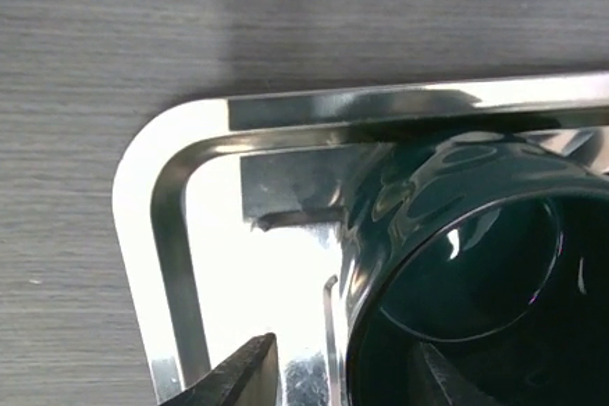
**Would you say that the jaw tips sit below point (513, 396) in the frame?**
No.

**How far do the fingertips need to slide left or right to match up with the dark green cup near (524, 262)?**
Maybe 6.5 centimeters to the right.

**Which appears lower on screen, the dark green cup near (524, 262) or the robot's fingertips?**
In the photo, the robot's fingertips appear lower than the dark green cup near (524, 262).

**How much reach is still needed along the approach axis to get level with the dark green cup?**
The dark green cup is 5.9 centimeters ahead.

